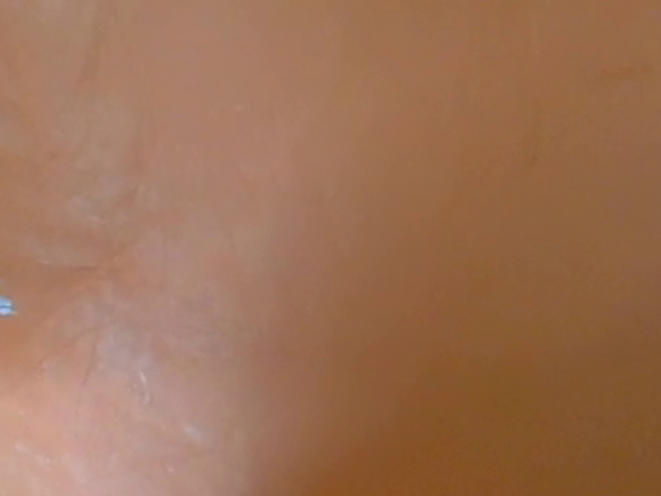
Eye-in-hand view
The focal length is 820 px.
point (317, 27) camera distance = 0.087 m
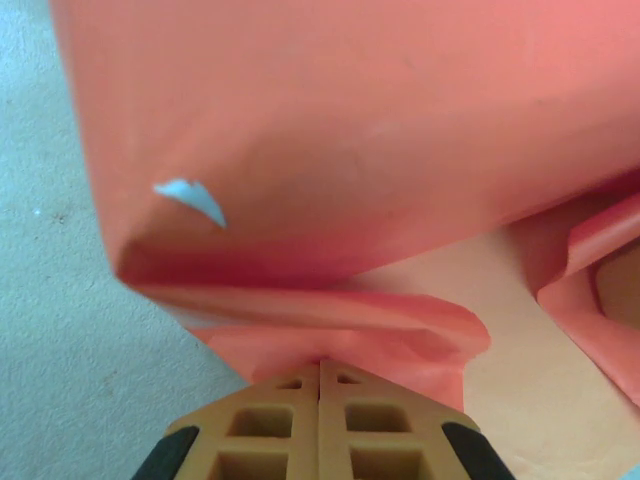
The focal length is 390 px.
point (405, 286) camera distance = 0.111 m
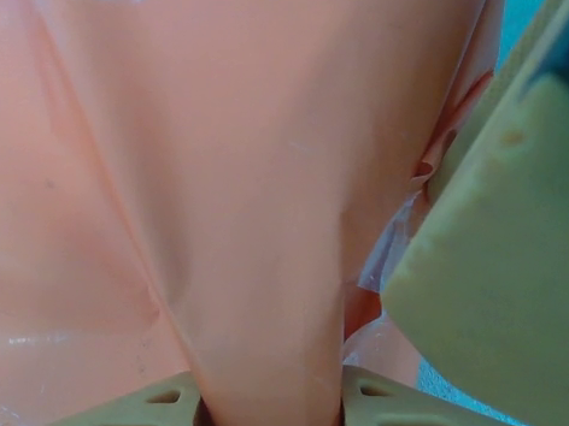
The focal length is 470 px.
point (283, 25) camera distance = 0.092 m
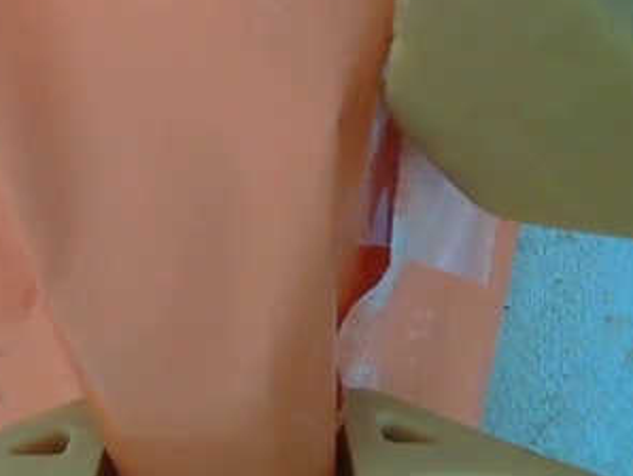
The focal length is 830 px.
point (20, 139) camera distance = 0.083 m
